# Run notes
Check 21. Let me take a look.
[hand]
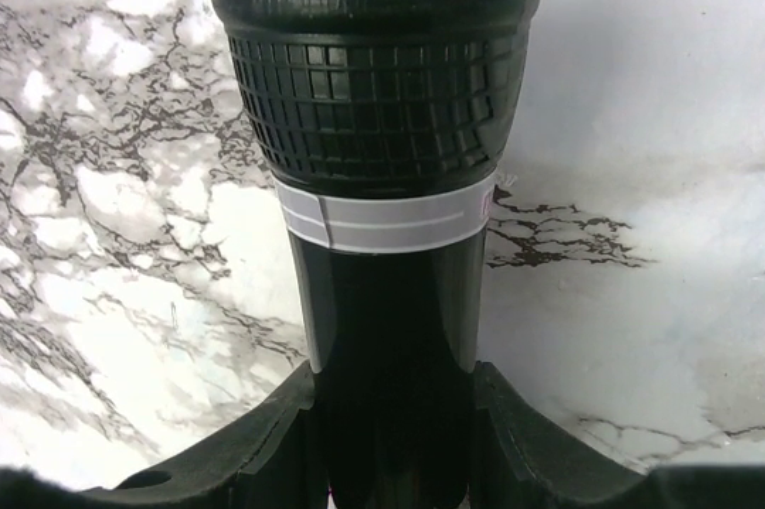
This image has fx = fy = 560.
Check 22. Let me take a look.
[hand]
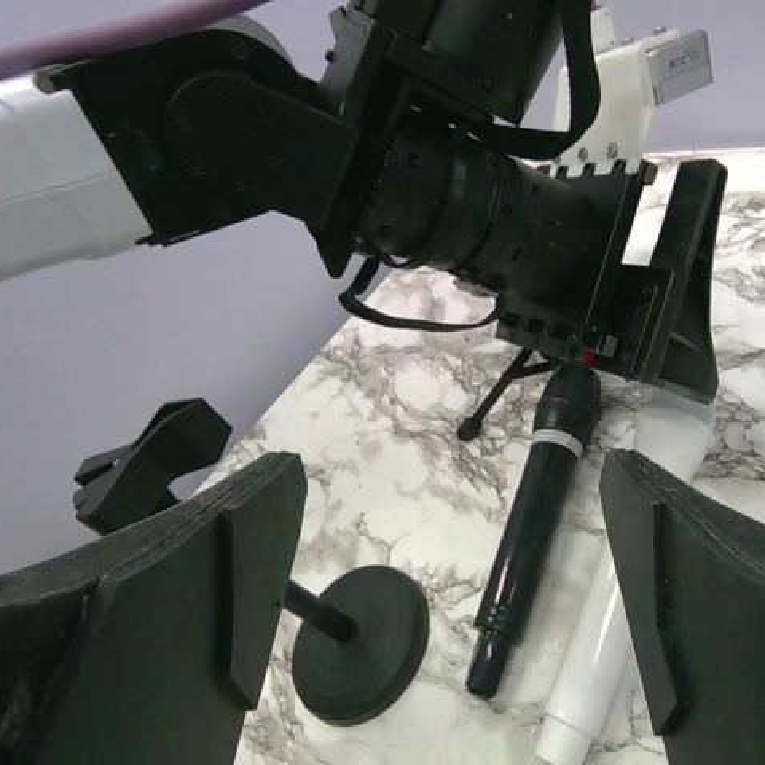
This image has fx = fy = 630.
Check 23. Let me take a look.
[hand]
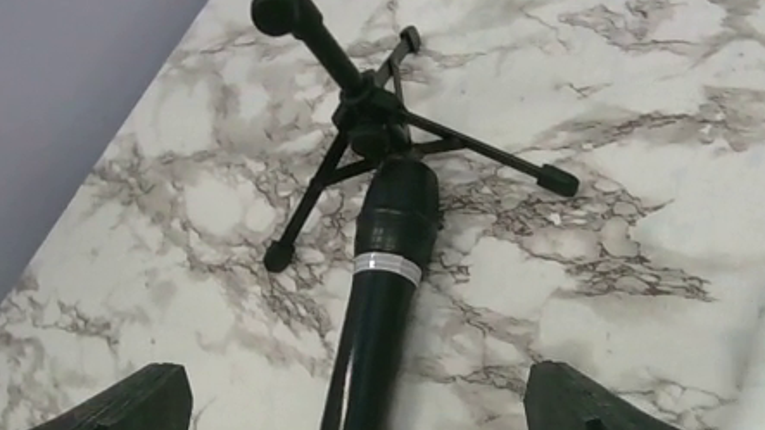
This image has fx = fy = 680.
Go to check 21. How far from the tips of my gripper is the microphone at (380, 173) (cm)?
Around 7.7 cm
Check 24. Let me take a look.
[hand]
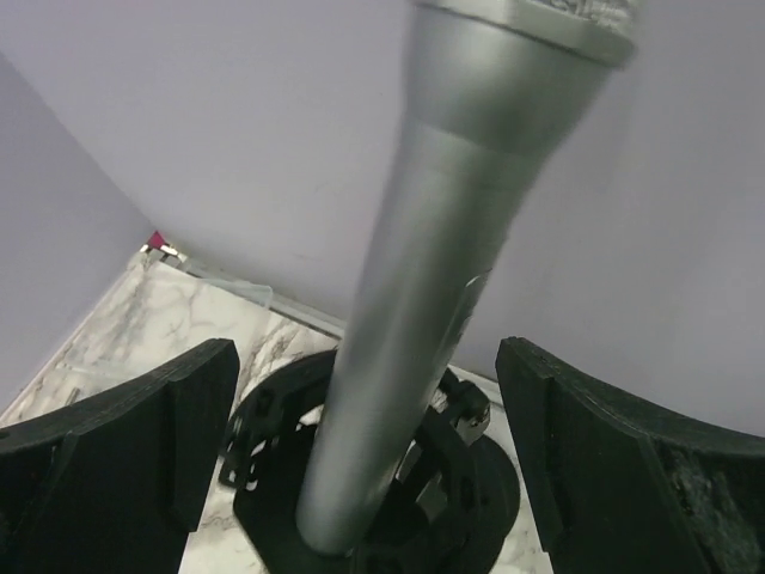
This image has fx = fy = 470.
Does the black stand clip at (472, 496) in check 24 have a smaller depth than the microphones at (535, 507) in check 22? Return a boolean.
True
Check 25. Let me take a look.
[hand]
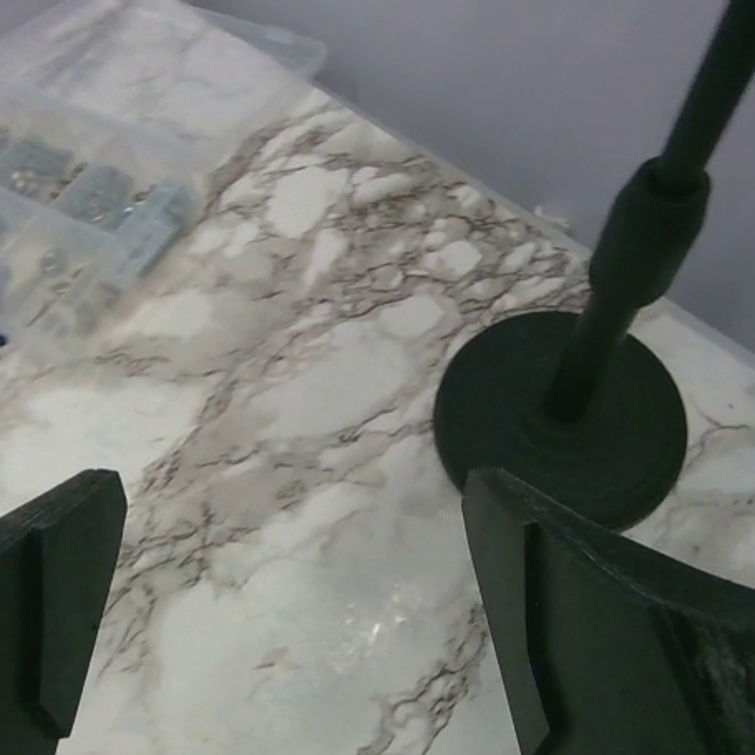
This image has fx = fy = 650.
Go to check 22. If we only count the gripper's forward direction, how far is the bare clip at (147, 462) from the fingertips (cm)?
Around 9.0 cm
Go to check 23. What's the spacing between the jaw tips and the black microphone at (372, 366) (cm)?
Around 19.0 cm
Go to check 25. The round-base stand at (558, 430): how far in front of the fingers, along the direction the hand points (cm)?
Around 9.1 cm
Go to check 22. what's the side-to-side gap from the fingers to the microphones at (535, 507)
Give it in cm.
4.6 cm to the right
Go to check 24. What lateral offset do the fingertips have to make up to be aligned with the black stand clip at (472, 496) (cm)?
3.6 cm to the right
